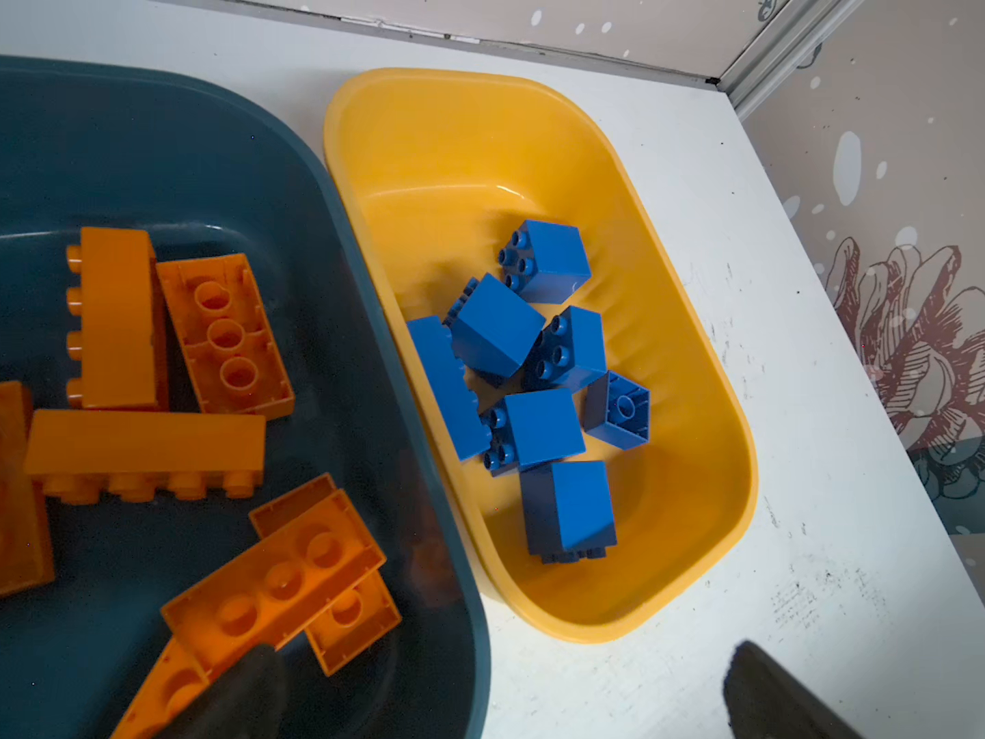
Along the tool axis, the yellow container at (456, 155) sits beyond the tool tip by 23.1 centimetres.
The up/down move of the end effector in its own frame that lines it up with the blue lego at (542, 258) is 3.9 centimetres up.
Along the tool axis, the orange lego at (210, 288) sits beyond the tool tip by 12.4 centimetres.
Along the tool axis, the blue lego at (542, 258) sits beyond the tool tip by 19.8 centimetres.
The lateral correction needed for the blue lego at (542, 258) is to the right.
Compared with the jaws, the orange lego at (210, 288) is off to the left.
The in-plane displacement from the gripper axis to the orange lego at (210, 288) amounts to 11.5 centimetres left and 4.2 centimetres up.
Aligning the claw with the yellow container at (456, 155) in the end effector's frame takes 2.2 centimetres left and 8.6 centimetres up.
